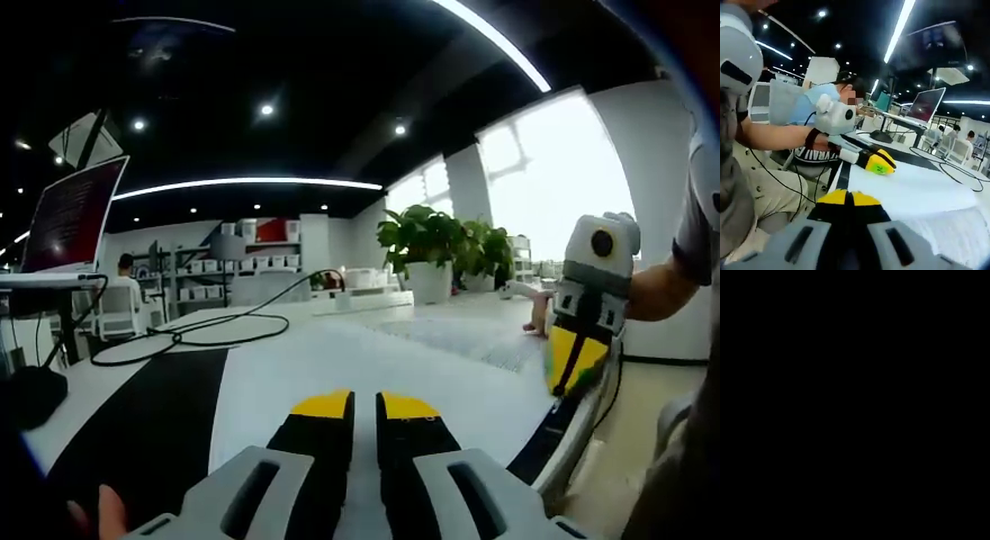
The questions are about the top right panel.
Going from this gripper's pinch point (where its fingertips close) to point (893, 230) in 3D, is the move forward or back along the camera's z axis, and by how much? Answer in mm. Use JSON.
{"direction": "back", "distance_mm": 81}

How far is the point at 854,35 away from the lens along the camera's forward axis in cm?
245.9

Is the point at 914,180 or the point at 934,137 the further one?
the point at 934,137

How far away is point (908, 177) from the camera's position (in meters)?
0.21

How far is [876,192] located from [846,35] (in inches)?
150.60

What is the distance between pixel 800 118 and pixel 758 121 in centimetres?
78.6

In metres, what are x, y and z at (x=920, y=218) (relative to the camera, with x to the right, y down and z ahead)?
(0.081, 0.101, 0.101)

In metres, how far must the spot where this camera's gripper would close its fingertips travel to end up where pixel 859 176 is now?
0.05

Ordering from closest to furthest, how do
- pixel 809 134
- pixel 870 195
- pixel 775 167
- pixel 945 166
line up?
pixel 870 195 → pixel 809 134 → pixel 945 166 → pixel 775 167

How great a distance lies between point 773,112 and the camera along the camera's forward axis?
2.116 ft

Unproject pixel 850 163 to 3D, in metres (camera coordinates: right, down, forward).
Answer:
(-0.007, 0.051, 0.207)

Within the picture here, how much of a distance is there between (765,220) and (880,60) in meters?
4.46

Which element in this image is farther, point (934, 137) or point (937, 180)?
point (934, 137)

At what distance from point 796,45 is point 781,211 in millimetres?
5294

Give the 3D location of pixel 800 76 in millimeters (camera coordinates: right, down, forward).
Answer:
(-2896, -3198, 5331)

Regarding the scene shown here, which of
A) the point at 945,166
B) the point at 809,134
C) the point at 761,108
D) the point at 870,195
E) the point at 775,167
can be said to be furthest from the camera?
the point at 761,108

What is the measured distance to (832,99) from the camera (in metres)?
0.23

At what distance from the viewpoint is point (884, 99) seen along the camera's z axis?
63.69 inches

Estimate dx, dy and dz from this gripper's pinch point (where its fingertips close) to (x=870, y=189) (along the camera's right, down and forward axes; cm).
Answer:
(1.5, 1.7, 1.7)

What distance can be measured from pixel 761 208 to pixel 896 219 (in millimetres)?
360

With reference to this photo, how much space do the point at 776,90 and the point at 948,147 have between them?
3557 mm

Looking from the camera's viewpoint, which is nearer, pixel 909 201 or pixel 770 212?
pixel 909 201

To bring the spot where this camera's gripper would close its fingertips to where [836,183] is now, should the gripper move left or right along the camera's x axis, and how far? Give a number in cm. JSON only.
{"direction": "left", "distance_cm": 3.0}

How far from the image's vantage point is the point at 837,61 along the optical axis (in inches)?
172.51

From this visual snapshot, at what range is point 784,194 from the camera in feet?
1.03

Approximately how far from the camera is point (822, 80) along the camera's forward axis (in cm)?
412.7

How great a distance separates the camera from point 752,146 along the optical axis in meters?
0.24
